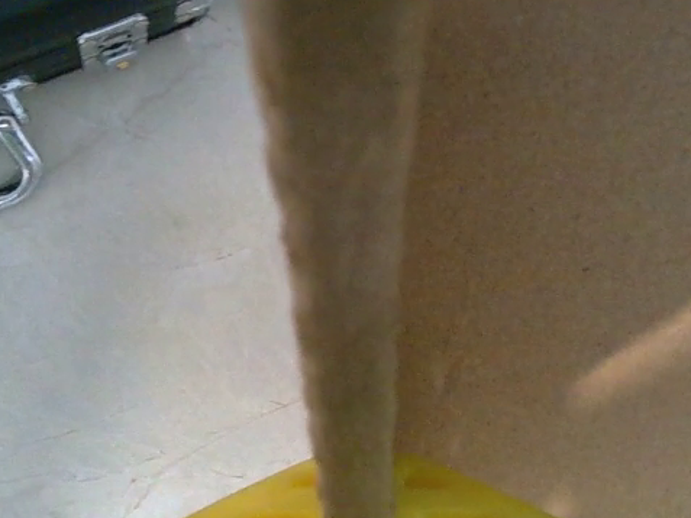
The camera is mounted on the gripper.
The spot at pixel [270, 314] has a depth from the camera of 28.3 cm.
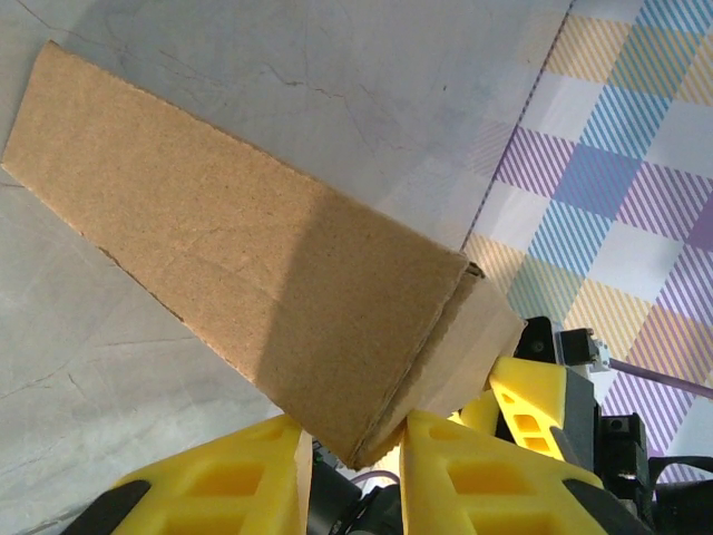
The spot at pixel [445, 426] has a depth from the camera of 8.1 cm.
